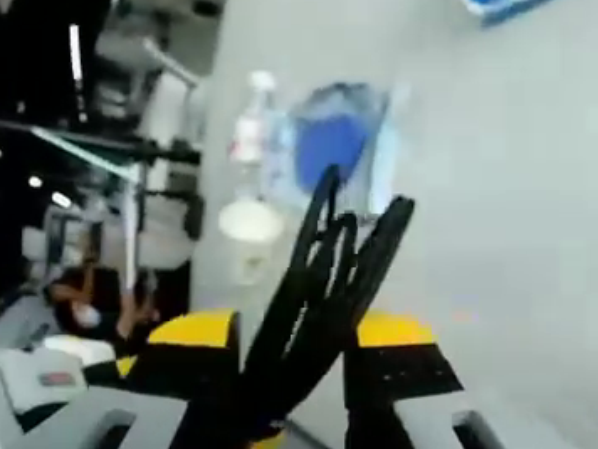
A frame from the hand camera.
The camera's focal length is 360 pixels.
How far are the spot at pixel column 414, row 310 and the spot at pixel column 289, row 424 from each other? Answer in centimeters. 22.2
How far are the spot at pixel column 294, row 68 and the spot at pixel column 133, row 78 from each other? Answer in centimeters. 486.6
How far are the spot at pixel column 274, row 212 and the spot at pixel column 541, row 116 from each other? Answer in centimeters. 30.7
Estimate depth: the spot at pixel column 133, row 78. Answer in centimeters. 430.2
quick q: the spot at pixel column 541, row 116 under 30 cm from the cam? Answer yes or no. Yes.
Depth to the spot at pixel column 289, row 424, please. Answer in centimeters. 35.7
